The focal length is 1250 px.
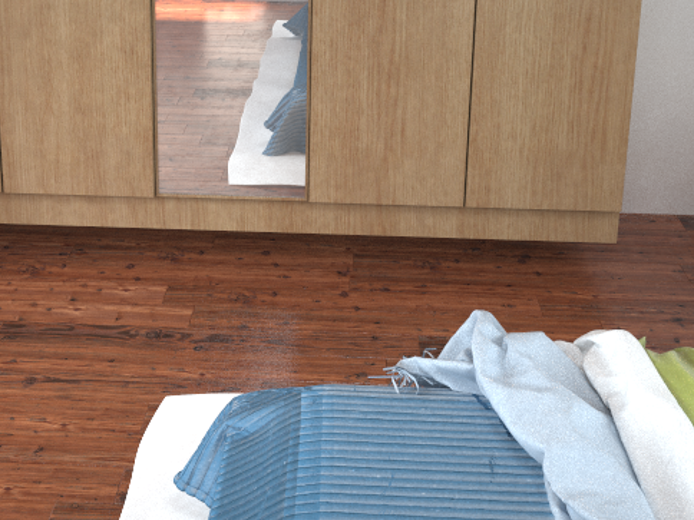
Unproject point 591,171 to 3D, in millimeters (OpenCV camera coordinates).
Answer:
(678, -250, 3506)

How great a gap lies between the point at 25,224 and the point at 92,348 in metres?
0.91

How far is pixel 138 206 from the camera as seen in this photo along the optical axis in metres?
3.60

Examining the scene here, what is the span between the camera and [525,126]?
3.46m

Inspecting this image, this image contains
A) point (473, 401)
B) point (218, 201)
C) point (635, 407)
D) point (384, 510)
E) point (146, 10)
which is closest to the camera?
point (384, 510)

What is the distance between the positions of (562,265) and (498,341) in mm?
1382

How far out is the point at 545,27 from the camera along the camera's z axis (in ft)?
11.0

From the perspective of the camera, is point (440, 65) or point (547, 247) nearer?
point (440, 65)

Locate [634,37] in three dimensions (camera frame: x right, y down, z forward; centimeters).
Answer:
(77, -60, 336)

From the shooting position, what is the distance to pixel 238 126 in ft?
11.4

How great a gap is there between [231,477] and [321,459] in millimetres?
188

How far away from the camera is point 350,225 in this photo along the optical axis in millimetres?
3616

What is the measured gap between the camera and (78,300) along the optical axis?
136 inches

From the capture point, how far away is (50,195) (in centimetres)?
359

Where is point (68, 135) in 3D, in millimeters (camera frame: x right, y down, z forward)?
(-787, -351, 3481)

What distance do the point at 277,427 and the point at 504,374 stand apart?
16.8 inches

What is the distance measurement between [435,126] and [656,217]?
1.07 m

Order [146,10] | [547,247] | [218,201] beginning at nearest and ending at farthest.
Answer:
1. [146,10]
2. [218,201]
3. [547,247]

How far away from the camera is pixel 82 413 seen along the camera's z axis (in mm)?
2893

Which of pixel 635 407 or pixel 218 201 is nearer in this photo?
pixel 635 407

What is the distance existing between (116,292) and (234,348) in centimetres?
47

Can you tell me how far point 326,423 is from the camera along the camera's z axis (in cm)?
230
